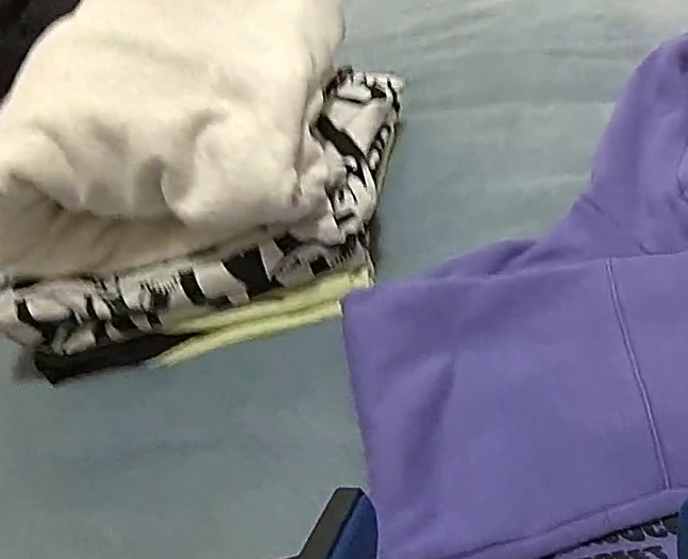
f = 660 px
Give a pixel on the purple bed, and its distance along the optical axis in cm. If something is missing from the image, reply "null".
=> null
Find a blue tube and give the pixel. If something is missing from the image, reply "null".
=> null
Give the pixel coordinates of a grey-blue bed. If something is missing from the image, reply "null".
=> x=45, y=502
